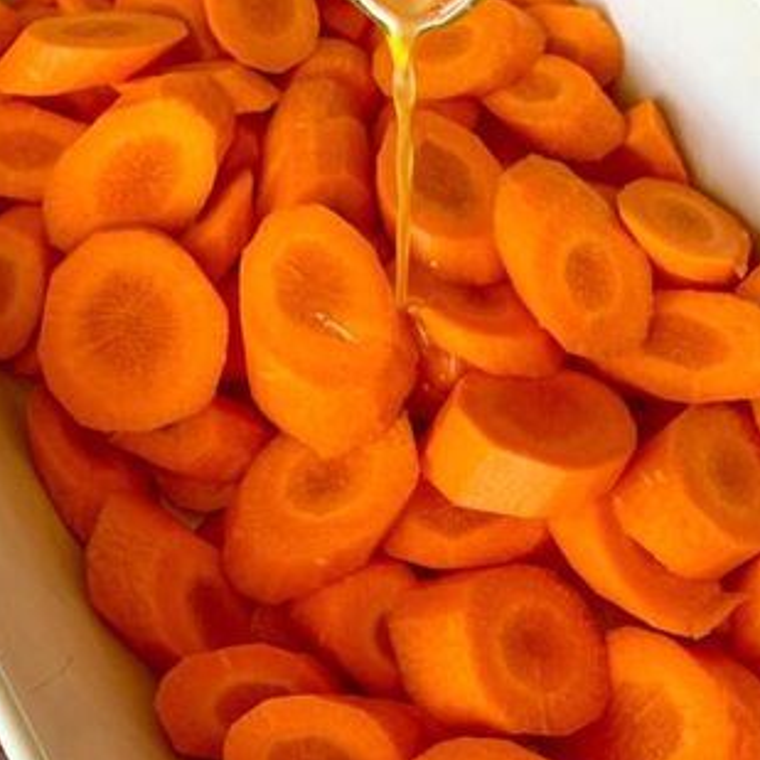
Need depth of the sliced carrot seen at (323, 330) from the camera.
49.0 cm

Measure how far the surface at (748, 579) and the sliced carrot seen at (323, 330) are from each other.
9.2 cm

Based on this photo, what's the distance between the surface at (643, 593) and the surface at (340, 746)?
6.2 cm

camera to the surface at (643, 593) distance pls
47.7 cm

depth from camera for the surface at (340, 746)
45.7 cm

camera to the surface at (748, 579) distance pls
49.0 cm

